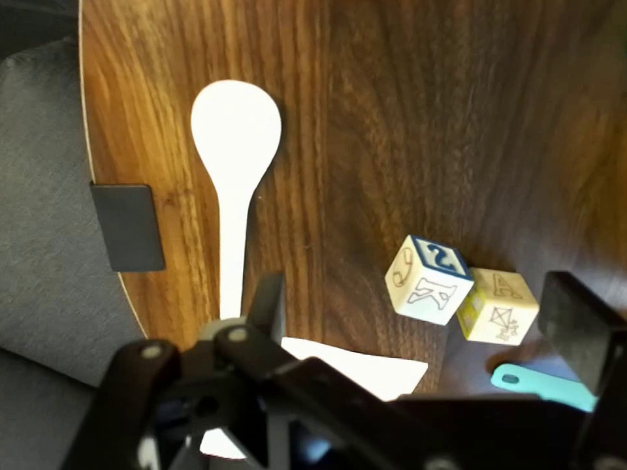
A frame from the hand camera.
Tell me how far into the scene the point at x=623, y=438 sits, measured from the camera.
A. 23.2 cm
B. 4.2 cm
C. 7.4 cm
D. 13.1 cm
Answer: C
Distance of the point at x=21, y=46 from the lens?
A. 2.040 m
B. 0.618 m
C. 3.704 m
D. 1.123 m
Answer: D
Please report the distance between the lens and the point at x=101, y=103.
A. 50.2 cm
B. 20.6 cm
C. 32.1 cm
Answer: B
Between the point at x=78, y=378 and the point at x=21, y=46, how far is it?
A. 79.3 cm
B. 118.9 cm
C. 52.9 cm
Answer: A
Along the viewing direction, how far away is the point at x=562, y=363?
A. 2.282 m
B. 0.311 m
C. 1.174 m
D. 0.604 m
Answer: B
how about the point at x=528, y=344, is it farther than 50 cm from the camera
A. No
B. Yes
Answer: A
